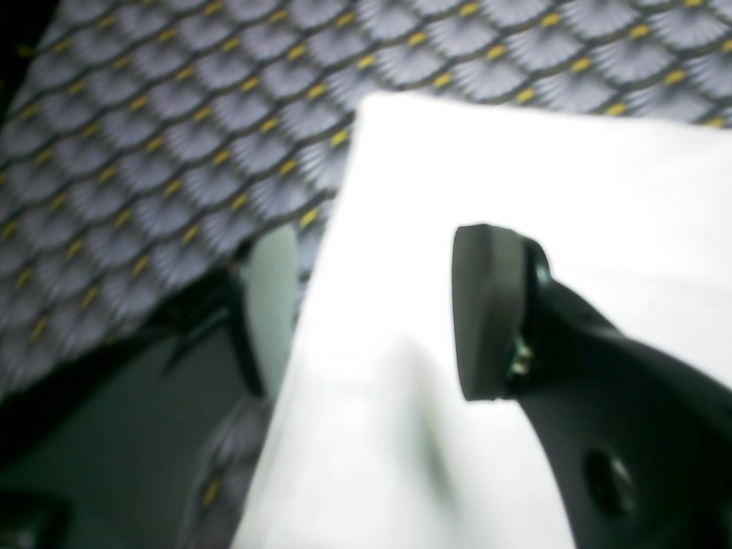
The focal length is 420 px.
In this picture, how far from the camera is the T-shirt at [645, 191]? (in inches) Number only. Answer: 6.7
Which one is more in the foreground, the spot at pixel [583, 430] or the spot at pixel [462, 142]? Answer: spot at pixel [583, 430]
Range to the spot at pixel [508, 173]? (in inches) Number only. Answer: 7.2
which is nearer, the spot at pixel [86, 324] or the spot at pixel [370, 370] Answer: spot at pixel [370, 370]
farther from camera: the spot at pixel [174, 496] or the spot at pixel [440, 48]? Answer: spot at pixel [440, 48]
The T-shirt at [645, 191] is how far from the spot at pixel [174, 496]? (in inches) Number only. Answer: 7.6
